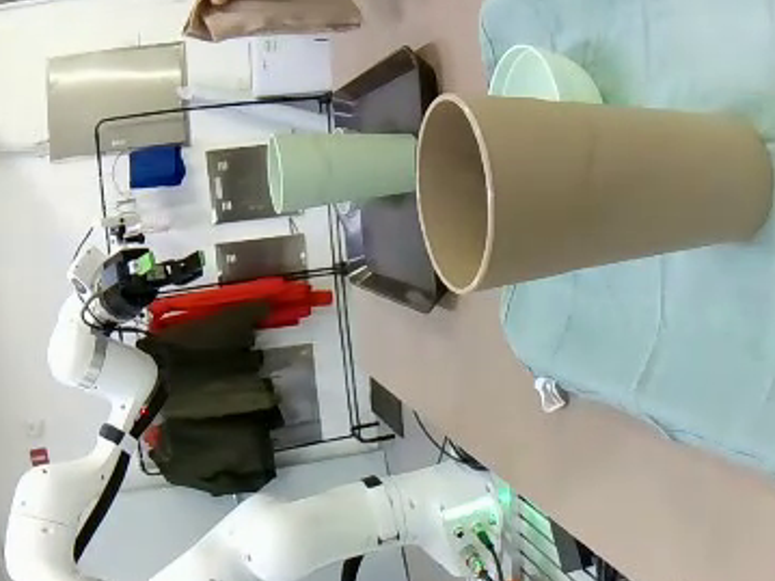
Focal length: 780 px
For the tan tumbler, the width is 3 inches.
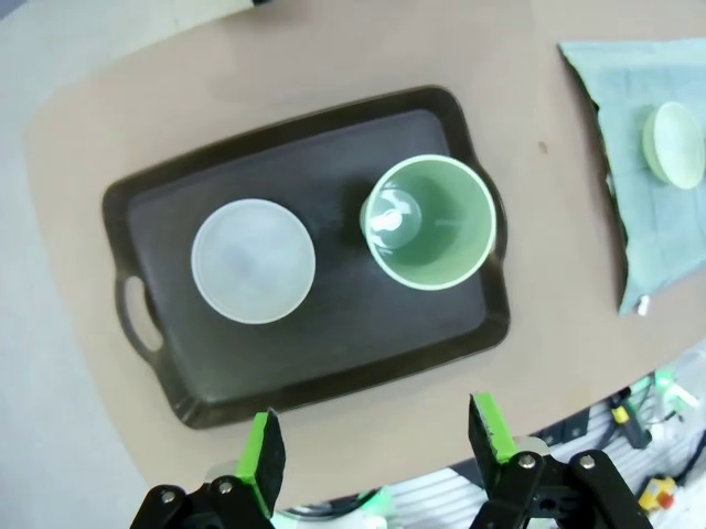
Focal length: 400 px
For the white bowl at (254, 259), the width is 5 inches.
